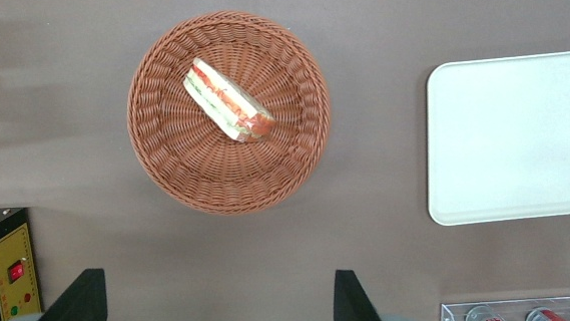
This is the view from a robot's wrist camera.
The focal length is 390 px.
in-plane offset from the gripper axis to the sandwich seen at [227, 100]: left 1.7 centimetres / up 5.9 centimetres
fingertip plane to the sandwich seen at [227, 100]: 35.9 centimetres
